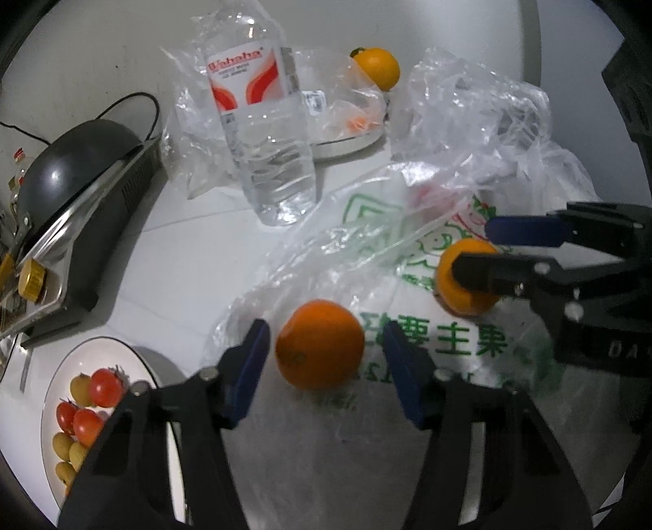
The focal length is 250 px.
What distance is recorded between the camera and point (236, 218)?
0.242 meters

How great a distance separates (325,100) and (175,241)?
0.236 m

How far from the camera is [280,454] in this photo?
3.78 inches

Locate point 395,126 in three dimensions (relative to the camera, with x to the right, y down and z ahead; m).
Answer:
(0.073, -0.139, 0.219)

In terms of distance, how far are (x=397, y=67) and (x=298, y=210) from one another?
0.362 meters

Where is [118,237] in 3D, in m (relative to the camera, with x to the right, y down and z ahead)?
(-0.286, -0.036, 0.259)

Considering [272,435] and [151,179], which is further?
[151,179]

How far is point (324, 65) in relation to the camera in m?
0.228

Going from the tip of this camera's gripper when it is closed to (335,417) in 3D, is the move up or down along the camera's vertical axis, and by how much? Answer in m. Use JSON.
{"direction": "down", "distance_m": 0.042}

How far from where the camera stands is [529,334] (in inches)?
4.49

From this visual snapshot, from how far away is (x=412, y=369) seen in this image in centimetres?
7.6

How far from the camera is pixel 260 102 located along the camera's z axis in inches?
5.51

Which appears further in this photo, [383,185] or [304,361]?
[383,185]

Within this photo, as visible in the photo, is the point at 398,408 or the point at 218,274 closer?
the point at 398,408

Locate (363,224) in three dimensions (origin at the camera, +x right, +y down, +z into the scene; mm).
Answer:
(27, -26, 164)

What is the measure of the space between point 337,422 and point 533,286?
0.108 meters

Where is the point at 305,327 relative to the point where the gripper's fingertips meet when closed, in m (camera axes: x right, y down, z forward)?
(-0.008, -0.008, -0.029)

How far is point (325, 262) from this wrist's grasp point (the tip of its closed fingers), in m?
0.040

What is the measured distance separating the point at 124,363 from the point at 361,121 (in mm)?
327

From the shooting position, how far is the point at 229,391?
0.069 m

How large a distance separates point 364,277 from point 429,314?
0.155 ft

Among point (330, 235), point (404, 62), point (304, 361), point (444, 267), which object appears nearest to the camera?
point (304, 361)

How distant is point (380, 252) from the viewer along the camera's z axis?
0.164m

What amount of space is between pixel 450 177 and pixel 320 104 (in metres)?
0.196

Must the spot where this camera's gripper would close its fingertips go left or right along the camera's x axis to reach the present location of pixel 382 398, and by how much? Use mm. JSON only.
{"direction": "right", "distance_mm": 30}

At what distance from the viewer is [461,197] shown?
144mm

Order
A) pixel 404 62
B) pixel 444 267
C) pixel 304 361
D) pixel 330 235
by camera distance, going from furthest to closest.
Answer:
pixel 404 62, pixel 330 235, pixel 444 267, pixel 304 361
